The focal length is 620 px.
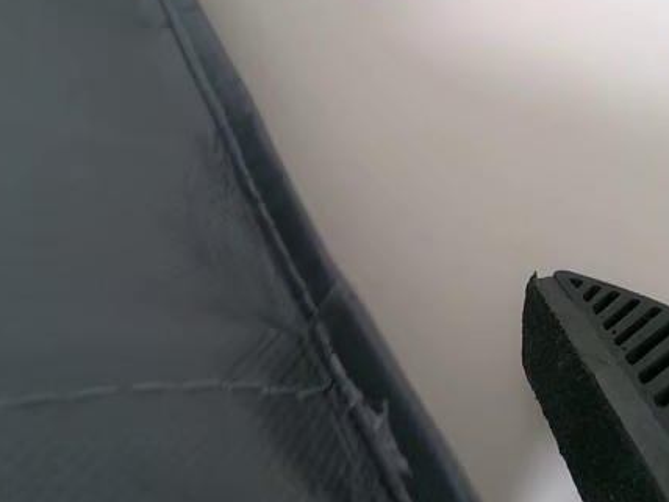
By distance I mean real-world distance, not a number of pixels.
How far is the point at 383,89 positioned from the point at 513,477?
0.10 meters

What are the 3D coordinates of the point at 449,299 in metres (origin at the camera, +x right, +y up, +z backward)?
(0.027, -0.011, -0.144)

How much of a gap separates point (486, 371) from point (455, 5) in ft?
0.31

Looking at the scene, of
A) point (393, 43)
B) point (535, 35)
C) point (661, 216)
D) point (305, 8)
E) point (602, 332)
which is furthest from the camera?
point (305, 8)

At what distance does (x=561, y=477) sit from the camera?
0.397 ft

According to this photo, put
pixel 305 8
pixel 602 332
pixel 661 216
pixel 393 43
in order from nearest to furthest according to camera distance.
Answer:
1. pixel 602 332
2. pixel 661 216
3. pixel 393 43
4. pixel 305 8

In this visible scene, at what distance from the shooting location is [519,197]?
0.14 m

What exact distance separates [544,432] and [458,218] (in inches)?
2.06

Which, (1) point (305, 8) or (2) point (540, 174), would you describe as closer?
(2) point (540, 174)

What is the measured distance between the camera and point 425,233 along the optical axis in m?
0.15

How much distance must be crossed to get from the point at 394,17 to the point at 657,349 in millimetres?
121

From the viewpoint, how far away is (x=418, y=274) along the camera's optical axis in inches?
5.91

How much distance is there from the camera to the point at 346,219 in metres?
0.17

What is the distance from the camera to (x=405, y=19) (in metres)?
0.17

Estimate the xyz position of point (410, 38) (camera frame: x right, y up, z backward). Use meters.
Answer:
(0.021, 0.058, -0.167)

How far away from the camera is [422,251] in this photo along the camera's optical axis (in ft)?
0.49

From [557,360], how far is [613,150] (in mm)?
55

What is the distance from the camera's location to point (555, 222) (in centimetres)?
13.3

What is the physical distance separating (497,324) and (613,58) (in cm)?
6.4

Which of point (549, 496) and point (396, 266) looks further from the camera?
point (396, 266)

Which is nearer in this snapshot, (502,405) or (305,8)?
(502,405)

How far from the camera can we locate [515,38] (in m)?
0.15

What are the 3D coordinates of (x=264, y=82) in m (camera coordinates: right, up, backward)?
(-0.022, 0.054, -0.198)
